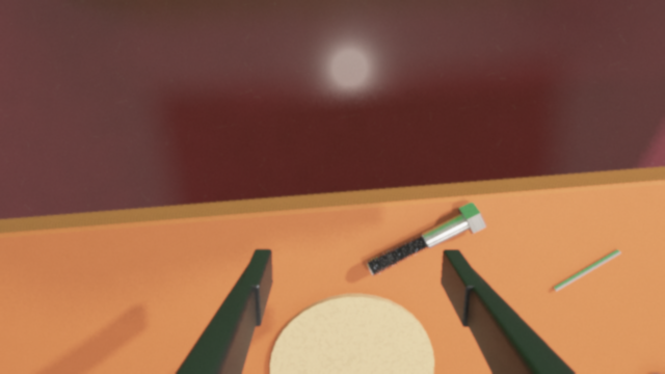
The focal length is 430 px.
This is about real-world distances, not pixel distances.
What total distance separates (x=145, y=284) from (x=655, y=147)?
138.3 centimetres

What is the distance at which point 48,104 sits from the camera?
1.10 m

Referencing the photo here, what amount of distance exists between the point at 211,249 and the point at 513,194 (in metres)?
0.17

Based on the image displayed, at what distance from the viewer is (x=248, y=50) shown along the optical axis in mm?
1087

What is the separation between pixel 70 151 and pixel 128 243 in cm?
107.0

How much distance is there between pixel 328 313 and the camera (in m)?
0.26

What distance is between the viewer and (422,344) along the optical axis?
0.27 metres

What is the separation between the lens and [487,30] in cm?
109.5

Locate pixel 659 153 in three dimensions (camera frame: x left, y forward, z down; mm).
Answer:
(-905, 1202, -93)

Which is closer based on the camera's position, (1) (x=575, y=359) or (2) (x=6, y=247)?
(2) (x=6, y=247)

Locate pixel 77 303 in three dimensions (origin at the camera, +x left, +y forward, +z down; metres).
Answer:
(0.150, 0.255, 0.069)

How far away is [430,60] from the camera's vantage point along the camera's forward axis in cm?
111.0

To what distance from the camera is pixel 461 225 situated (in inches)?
9.31

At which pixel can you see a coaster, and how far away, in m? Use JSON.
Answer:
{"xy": [352, 339], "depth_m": 0.264}

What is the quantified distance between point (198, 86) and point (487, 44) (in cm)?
74.3

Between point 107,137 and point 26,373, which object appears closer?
point 26,373

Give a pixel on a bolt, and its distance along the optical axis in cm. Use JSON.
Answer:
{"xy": [431, 238], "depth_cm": 23.8}

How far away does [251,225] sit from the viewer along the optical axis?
24.5 centimetres

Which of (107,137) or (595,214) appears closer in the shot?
(595,214)
